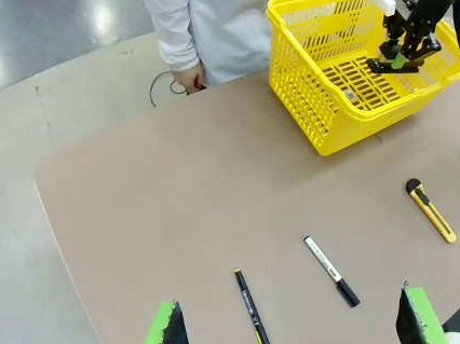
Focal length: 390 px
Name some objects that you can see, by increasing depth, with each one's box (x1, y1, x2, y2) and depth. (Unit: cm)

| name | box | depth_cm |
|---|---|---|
| white marker pen | [303, 236, 361, 307] | 60.0 |
| yellow utility knife | [406, 178, 457, 243] | 70.7 |

